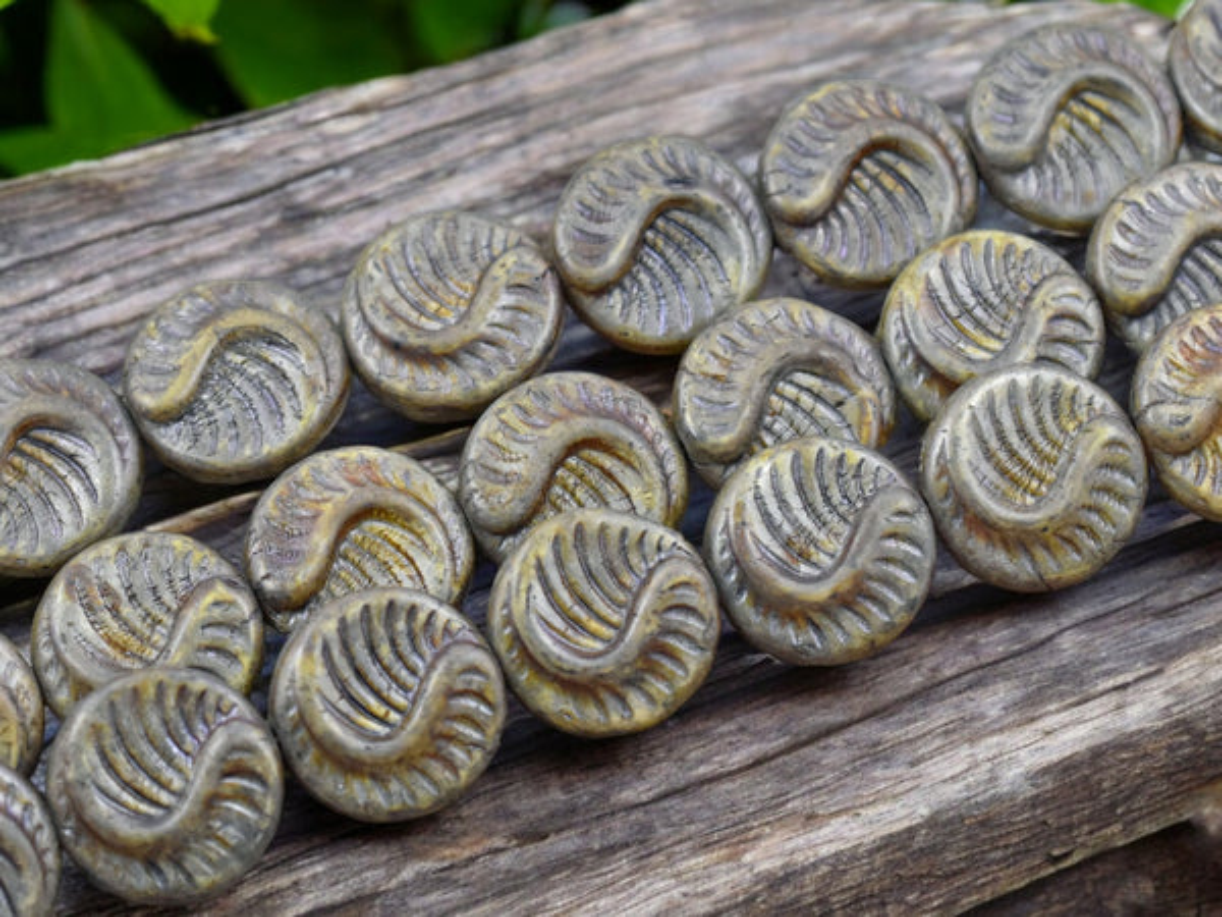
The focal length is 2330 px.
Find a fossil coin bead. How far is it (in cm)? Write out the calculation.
Pixel: (165, 785)
Edge pixels: (139, 671), (190, 901)
Size in the image = sqrt((190 - 139)^2 + (901 - 671)^2) = 236 px
Physical size ≈ 1.9 cm
Depth = focal length * physical size / size in the image = 2330 * 1.9 / 236 = 18.8 cm
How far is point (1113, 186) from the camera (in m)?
0.225
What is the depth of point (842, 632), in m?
0.200
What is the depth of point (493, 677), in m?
0.193
